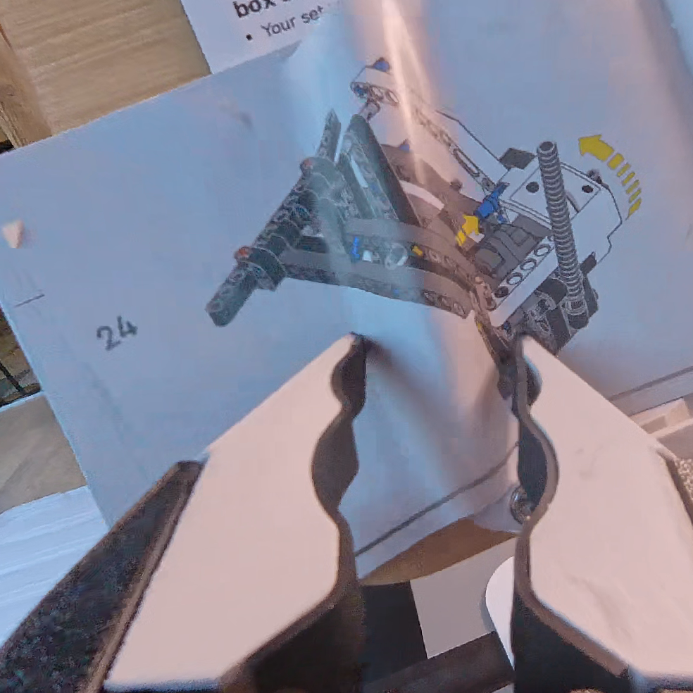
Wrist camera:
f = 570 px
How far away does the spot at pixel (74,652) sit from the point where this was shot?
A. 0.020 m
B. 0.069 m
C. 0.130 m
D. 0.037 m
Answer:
B. 0.069 m
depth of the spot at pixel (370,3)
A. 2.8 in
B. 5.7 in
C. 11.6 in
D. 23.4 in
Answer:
B. 5.7 in
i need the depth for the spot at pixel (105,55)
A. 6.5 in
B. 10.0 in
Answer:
A. 6.5 in
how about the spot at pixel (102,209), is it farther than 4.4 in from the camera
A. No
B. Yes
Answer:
B. Yes
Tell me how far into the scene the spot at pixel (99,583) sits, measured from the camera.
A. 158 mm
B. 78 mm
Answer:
B. 78 mm
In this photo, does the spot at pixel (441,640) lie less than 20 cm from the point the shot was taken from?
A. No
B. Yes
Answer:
A. No
